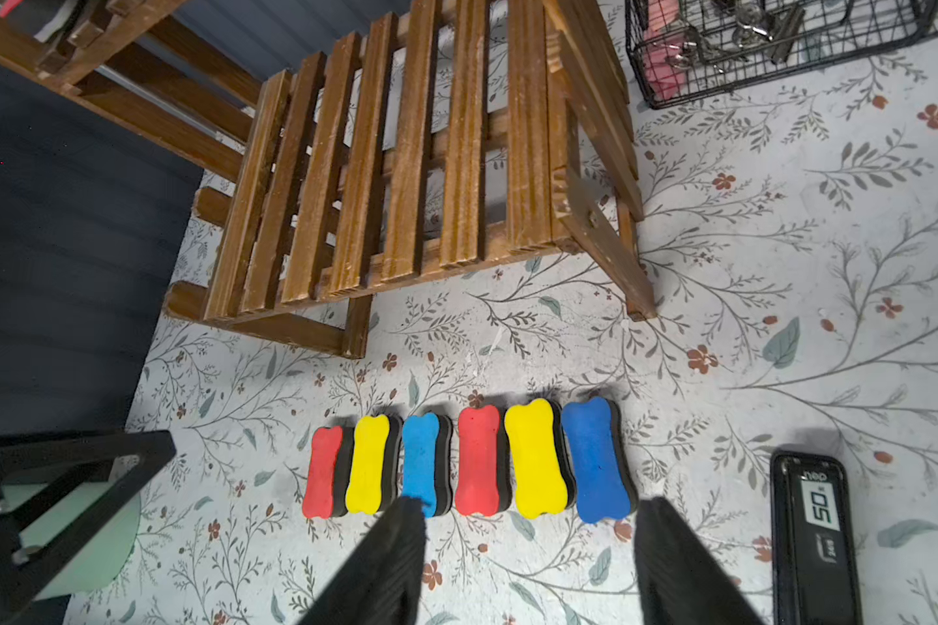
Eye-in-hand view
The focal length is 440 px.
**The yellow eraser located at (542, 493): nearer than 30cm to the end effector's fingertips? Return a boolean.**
True

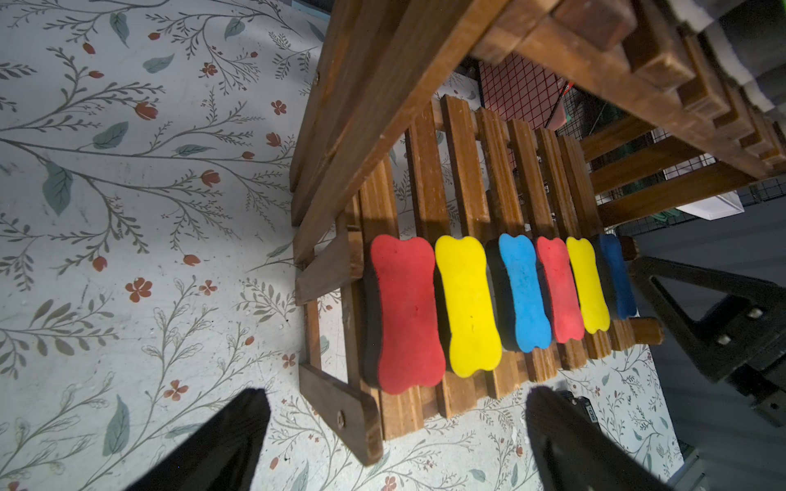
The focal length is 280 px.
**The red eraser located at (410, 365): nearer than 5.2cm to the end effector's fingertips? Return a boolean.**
True

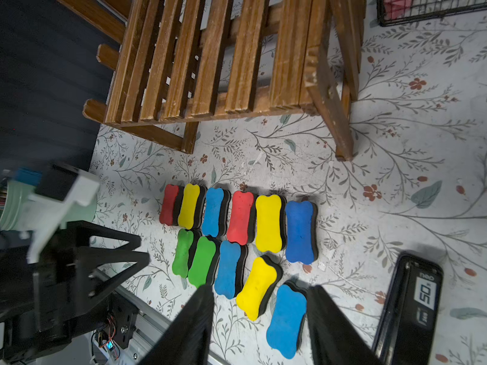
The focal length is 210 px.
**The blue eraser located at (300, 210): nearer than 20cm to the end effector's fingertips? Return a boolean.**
True

